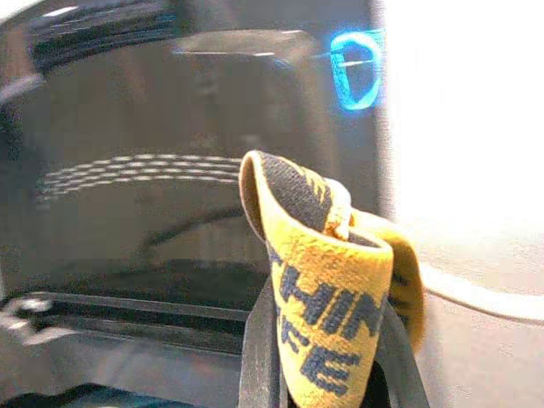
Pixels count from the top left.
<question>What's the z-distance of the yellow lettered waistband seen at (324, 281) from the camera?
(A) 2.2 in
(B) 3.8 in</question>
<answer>A</answer>
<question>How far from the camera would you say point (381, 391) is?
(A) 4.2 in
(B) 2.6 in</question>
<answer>B</answer>
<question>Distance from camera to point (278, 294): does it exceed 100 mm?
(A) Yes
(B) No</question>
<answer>B</answer>
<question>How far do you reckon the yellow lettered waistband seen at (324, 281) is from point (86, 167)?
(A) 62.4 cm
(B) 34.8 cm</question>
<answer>B</answer>
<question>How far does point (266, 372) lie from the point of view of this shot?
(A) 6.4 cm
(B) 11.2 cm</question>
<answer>A</answer>
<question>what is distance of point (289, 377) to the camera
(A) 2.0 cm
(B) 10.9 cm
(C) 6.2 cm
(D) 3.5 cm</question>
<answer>C</answer>
